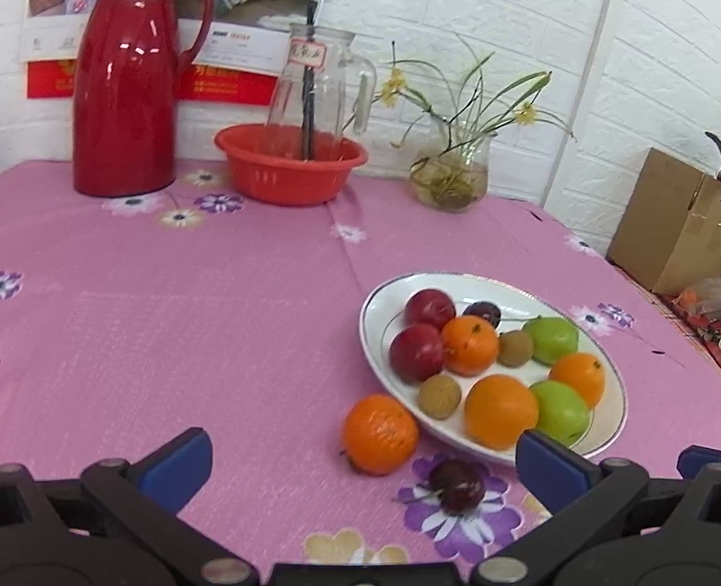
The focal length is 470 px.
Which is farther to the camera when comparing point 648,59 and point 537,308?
point 648,59

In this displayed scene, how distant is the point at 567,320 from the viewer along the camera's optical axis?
13.56 inches

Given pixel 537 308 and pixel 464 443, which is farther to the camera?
pixel 537 308

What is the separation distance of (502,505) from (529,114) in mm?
493

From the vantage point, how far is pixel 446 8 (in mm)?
565

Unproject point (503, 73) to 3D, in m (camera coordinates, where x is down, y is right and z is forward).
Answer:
(-0.336, 0.215, 0.634)

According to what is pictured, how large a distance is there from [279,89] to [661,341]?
0.515m

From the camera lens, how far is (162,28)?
43.0 centimetres

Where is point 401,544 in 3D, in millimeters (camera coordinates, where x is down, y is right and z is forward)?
(124, 20, 208)

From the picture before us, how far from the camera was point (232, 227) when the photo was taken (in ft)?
1.504

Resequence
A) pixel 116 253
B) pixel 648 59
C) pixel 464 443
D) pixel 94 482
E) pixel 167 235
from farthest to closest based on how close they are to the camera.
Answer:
pixel 648 59 → pixel 167 235 → pixel 116 253 → pixel 464 443 → pixel 94 482

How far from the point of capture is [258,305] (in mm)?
356

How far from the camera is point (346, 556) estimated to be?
19.7cm

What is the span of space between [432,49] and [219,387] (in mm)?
549

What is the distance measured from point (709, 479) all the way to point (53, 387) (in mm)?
312

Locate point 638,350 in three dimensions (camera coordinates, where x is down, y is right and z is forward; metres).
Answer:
(0.055, 0.284, 0.416)

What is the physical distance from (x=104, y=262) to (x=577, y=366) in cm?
38.2

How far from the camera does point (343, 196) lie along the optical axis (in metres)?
0.584

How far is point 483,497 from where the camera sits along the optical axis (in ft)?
0.740

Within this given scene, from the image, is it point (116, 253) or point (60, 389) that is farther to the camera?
point (116, 253)

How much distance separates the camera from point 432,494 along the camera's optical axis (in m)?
0.237

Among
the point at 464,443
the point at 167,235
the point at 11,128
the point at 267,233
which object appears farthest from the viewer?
the point at 11,128

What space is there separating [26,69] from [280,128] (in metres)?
0.387
